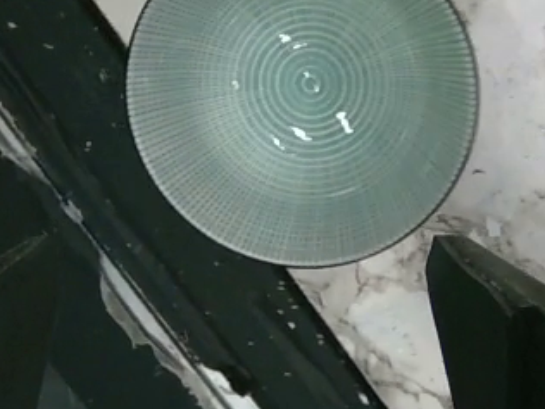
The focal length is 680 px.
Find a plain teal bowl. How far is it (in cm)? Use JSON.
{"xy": [302, 92], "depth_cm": 26.1}
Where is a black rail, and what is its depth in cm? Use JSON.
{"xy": [154, 351], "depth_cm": 31.5}
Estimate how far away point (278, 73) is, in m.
0.260
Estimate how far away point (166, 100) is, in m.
0.233
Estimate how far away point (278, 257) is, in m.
0.229
